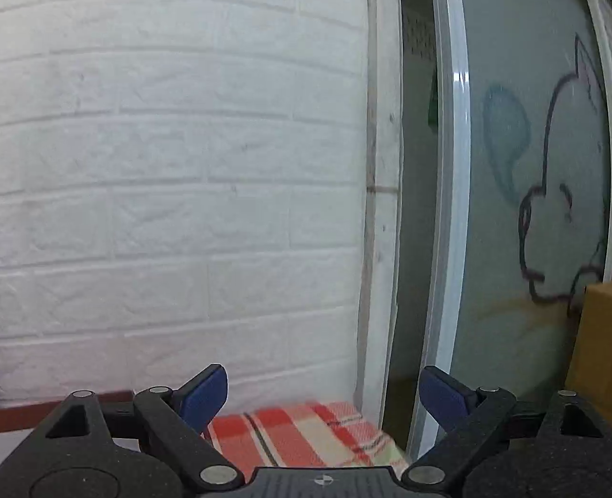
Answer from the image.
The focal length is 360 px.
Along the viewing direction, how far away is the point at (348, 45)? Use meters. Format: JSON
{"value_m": 0.415}
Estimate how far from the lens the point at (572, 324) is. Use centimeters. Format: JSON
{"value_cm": 76.2}
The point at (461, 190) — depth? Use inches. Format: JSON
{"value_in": 18.7}
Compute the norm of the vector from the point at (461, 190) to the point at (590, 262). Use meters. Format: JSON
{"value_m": 0.682}
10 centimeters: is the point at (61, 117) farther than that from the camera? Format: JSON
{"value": true}
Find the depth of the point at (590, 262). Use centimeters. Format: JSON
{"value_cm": 78.5}
